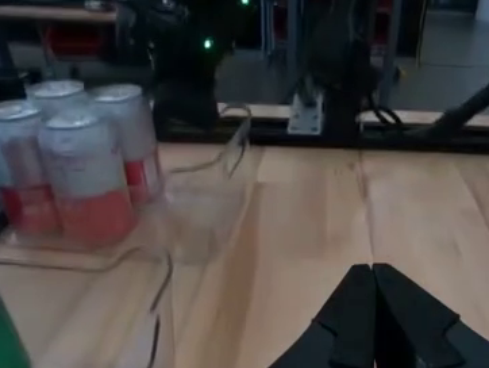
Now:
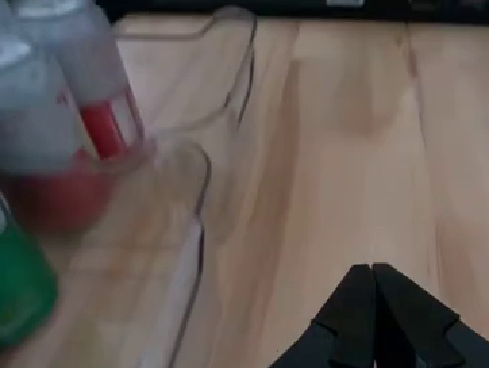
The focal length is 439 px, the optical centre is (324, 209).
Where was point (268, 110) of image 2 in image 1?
[229, 230]
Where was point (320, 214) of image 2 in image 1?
[274, 333]
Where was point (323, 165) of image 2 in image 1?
[279, 284]
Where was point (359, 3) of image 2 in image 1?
[317, 132]
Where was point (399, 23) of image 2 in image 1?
[353, 150]
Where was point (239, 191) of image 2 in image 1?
[197, 311]
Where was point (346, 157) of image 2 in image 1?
[301, 276]
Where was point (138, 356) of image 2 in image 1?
out of view
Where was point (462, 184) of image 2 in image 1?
hidden
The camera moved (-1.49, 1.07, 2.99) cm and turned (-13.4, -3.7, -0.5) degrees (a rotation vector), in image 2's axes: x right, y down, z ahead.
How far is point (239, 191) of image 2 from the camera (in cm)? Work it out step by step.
In image 1: (197, 311)
Lens distortion: small
Corrected for the turn = (197, 311) rotated by (13.4, 3.7, 0.5) degrees = (230, 205)
Parallax in y = 205 - 191 = 14 px
Pixels from centre = 205 - 209 = -4 px
Depth = (focal length · move down - pixels from centre · move ahead) / parallax = (439 · 1.07 - (-4) · 2.99) / 14 = (469.73 - (-11.96)) / 14 = 481.69 / 14 = 34.4 cm
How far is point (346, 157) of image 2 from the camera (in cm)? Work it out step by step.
In image 1: (301, 276)
Lens distortion: small
Corrected for the turn = (301, 276) rotated by (13.4, 3.7, 0.5) degrees = (329, 173)
Parallax in x = 329 - 346 = -17 px
Pixels from centre = 329 - 324 = 5 px
Depth = (focal length · move right - pixels from centre · move ahead) / parallax = (439 · (-1.49) - 5 · 2.99) / (-17) = (-654.11 - 14.95) / (-17) = -669.06 / (-17) = 39.4 cm
